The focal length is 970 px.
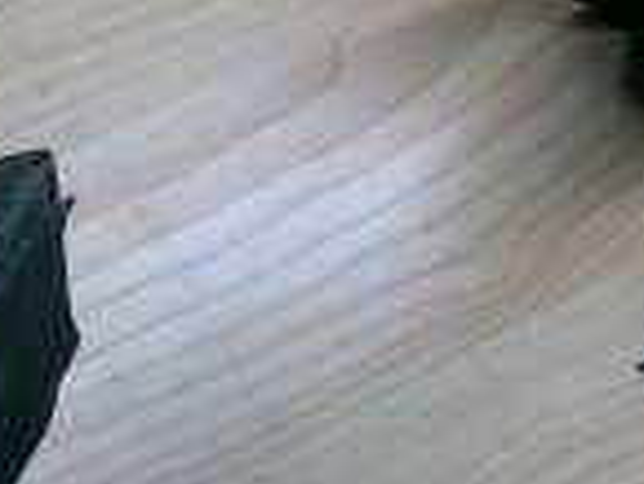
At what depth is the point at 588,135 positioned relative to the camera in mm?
228

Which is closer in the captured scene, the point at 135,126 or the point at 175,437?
the point at 175,437

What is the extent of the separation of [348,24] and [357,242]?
62mm

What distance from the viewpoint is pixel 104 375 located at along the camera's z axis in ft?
0.616

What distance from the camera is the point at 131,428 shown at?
0.183 m

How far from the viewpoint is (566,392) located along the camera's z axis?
0.194 metres

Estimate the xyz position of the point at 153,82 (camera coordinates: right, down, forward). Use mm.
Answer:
(-40, -37, 225)

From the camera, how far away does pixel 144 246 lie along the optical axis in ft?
0.666

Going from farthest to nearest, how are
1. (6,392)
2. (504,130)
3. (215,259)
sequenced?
(504,130), (215,259), (6,392)

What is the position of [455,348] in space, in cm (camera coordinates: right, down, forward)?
(2.7, 2.2, 19.7)

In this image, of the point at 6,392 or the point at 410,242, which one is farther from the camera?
the point at 410,242

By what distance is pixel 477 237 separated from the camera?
21.1 centimetres

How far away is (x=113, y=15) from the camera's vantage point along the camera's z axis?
0.769ft

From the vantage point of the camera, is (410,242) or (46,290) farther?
(410,242)

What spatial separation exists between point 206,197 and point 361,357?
49 mm

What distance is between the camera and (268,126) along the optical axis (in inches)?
8.72

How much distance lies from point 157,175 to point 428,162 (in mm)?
61

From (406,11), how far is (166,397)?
11.7cm

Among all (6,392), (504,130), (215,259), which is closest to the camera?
(6,392)

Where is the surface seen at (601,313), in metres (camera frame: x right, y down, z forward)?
(0.059, 0.015, 0.204)

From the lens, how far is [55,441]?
18.1 centimetres

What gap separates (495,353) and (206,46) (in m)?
0.100

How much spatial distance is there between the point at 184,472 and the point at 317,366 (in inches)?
1.32
